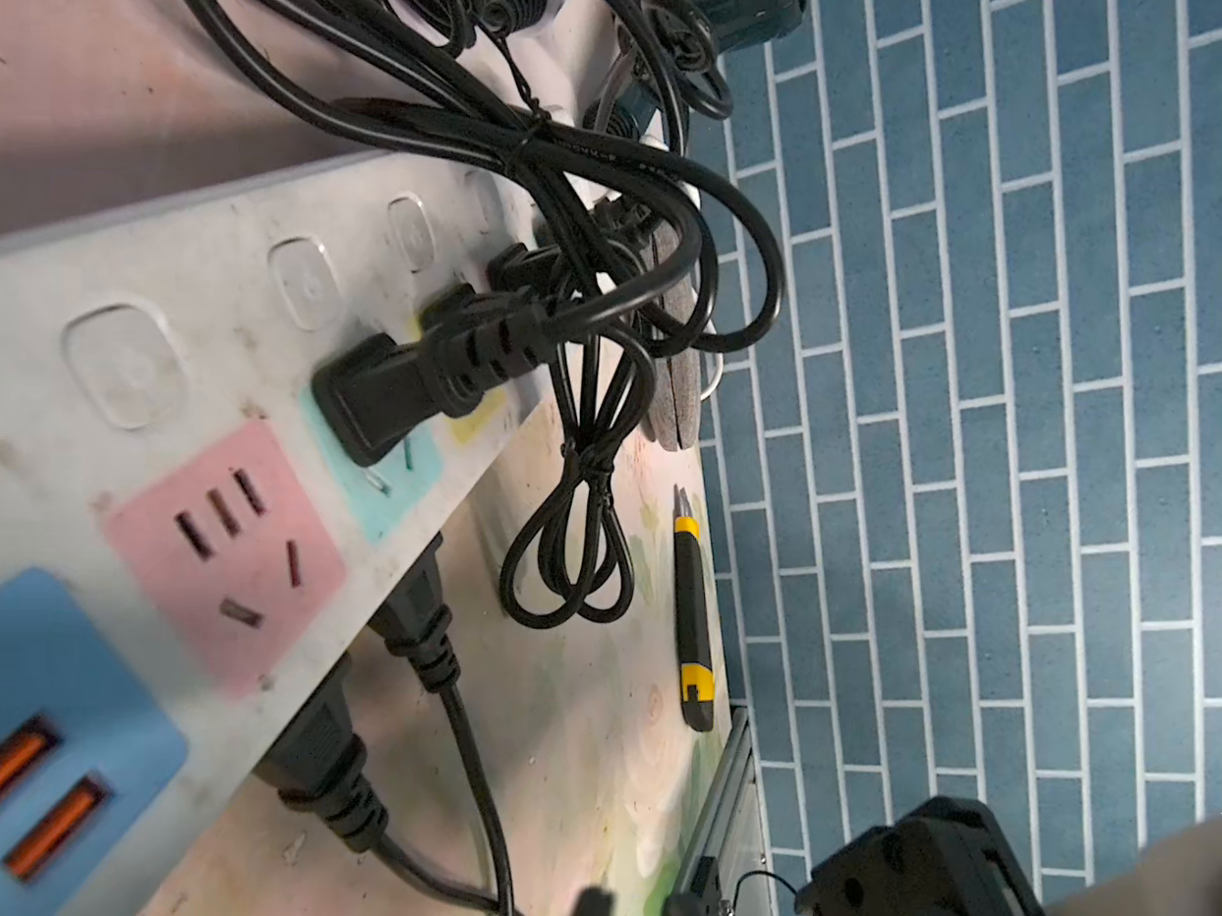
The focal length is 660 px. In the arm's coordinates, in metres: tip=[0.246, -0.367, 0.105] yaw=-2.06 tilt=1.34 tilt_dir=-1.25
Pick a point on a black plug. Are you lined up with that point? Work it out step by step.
Black plug: at (310, 766)
Where the gripper would land, going straight down: (173, 863)
Gap right in the picture ≈ 0.011 m
Gap up in the picture ≈ 0.016 m
Picture right, in the arm's axes = (cos(yaw), sin(yaw)) = (cos(-2.06), sin(-2.06)) = (-0.470, -0.883)
Picture up, in the arm's axes = (-sin(yaw), cos(yaw)) = (0.883, -0.470)
Move = gap right × picture right + gap up × picture up = 0.011 × (-0.470, -0.883) + 0.016 × (0.883, -0.470) = (0.009, -0.017) m
Target = tip + move = (0.246, -0.367) + (0.009, -0.017) = (0.255, -0.384) m
Distance to move = √(0.009² + (-0.017)²) = 0.019 m
Lined up (within 0.02 m)? 0.019 < 0.02, so yes
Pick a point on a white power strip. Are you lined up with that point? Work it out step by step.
White power strip: at (54, 548)
Where the gripper would land, going straight down: (173, 863)
Gap right in the picture ≈ -0.048 m
Gap up in the picture ≈ 0.042 m
Picture right, in the arm's axes = (cos(yaw), sin(yaw)) = (cos(-2.06), sin(-2.06)) = (-0.470, -0.883)
Picture up, in the arm's axes = (-sin(yaw), cos(yaw)) = (0.883, -0.470)
Move = gap right × picture right + gap up × picture up = -0.048 × (-0.470, -0.883) + 0.042 × (0.883, -0.470) = (0.060, 0.023) m
Target = tip + move = (0.246, -0.367) + (0.060, 0.023) = (0.306, -0.344) m
Distance to move = √(0.060² + 0.023²) = 0.064 m
Lined up (within 0.02 m)? 0.064 ≥ 0.02, so no
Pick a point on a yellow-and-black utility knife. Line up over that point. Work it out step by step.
Yellow-and-black utility knife: at (690, 565)
Where the gripper would land, going straight down: (173, 863)
Gap right in the picture ≈ 0.338 m
Gap up in the picture ≈ 0.130 m
Picture right, in the arm's axes = (cos(yaw), sin(yaw)) = (cos(-2.06), sin(-2.06)) = (-0.470, -0.883)
Picture up, in the arm's axes = (-sin(yaw), cos(yaw)) = (0.883, -0.470)
Move = gap right × picture right + gap up × picture up = 0.338 × (-0.470, -0.883) + 0.130 × (0.883, -0.470) = (-0.044, -0.360) m
Target = tip + move = (0.246, -0.367) + (-0.044, -0.360) = (0.202, -0.727) m
Distance to move = √((-0.044)² + (-0.360)²) = 0.363 m
Lined up to begin with (within 0.02 m)? 0.363 ≥ 0.02, so no
